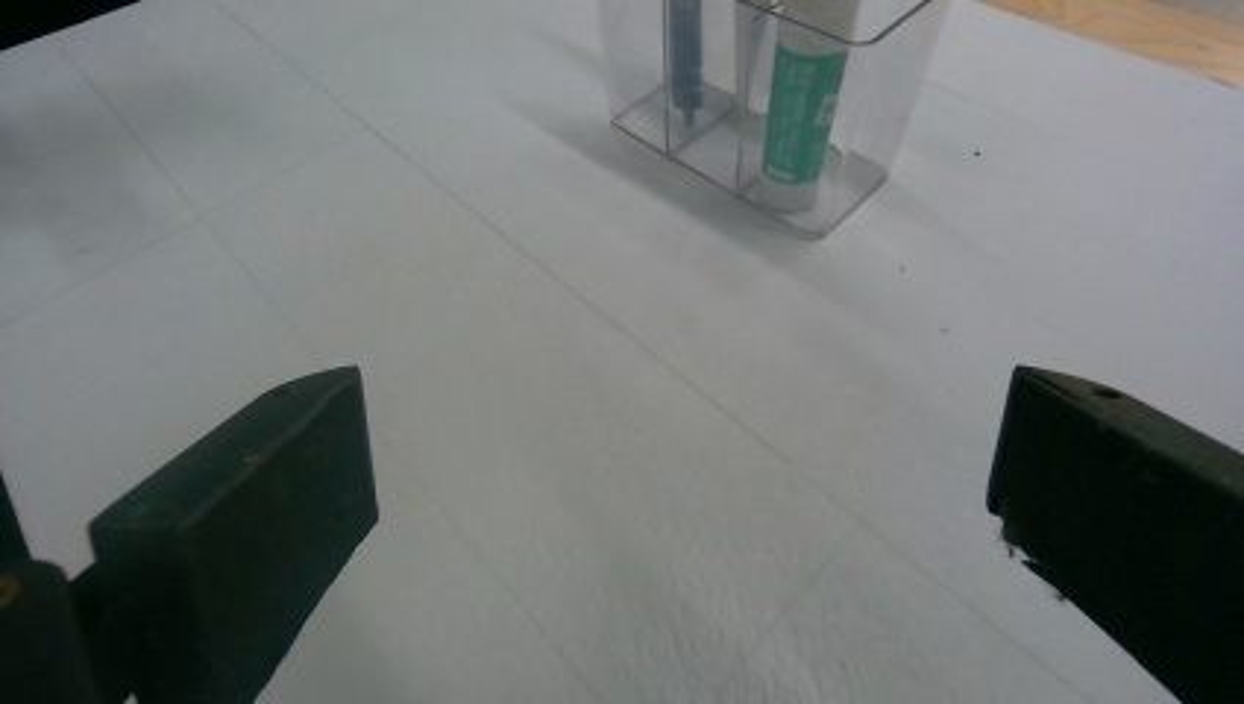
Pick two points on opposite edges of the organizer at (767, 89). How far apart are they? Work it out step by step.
Actual size: about 13.3 cm
Opposite edges: (611, 118), (908, 118)
Size in the image = 908 - 611 = 297 px
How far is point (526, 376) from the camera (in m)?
0.236
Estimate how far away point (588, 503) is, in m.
0.206
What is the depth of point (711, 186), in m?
0.288
